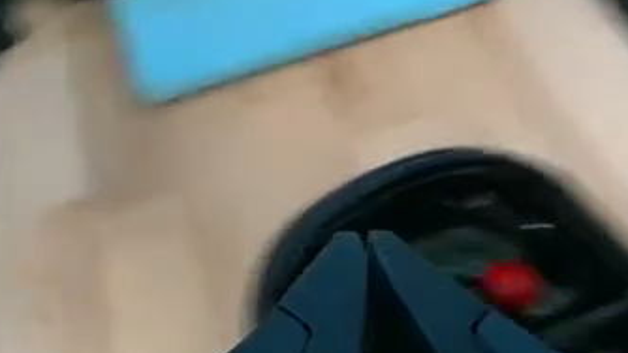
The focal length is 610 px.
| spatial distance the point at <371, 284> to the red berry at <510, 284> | 21 cm |
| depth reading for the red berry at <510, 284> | 28 cm |
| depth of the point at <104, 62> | 41 cm |
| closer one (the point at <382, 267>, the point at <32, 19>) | the point at <382, 267> |
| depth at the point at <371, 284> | 9 cm |
